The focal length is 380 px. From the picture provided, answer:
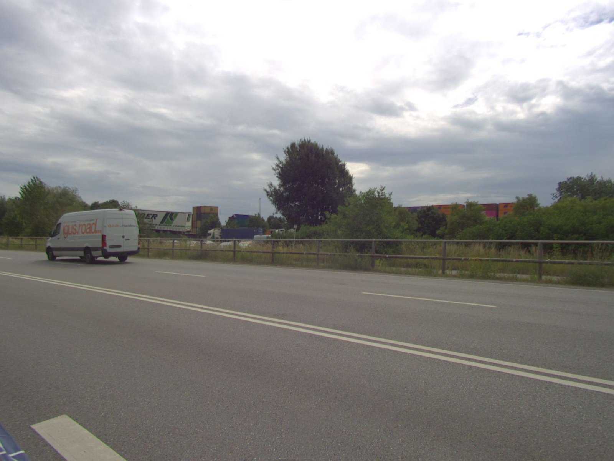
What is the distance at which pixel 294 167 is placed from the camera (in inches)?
1746

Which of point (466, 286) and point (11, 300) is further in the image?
point (466, 286)

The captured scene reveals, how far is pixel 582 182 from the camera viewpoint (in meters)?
41.2

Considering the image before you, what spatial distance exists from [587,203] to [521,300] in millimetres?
34988

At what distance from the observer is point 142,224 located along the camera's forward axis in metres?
17.8

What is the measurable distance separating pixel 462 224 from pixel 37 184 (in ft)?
181

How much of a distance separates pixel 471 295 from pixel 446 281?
7.86ft

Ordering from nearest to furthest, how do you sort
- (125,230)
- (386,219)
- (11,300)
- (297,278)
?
(11,300) < (297,278) < (125,230) < (386,219)

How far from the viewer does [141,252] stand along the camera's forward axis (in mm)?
17725

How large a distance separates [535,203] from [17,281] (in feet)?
140

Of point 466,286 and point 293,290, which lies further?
point 466,286

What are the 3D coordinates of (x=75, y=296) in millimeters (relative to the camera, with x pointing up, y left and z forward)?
(-1558, 5637, 9078)

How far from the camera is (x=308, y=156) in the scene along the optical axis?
44.2m

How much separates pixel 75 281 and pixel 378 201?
14.4 meters

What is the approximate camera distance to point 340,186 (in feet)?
145

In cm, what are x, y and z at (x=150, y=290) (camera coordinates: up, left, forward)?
(-156, 419, 1004)

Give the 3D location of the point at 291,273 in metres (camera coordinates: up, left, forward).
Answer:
(-1.52, 0.56, 13.92)

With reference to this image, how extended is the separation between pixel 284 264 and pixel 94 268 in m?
8.51

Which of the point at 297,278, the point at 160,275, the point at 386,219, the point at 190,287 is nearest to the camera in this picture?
the point at 190,287

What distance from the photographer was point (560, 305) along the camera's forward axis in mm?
7626

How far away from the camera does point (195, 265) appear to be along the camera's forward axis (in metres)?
18.0

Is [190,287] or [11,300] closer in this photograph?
[11,300]

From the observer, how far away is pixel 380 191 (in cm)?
2080
